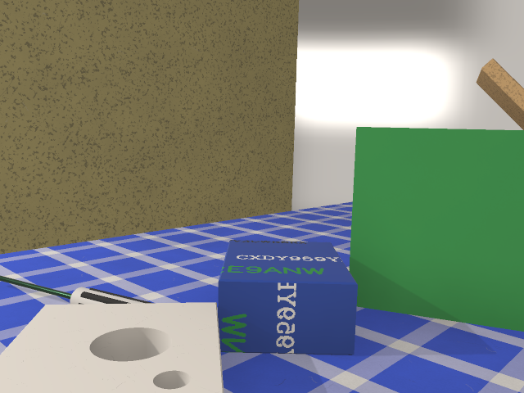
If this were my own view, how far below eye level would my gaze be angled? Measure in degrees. 7
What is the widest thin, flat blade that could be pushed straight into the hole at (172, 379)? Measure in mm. 12
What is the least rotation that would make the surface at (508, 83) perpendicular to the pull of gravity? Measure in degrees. 90
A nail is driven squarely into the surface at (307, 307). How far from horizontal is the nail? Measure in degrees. 0
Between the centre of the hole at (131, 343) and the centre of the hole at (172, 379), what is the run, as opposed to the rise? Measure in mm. 33
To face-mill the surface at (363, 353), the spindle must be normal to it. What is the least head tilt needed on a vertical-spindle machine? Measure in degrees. 0
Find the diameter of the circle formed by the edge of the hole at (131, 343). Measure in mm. 30
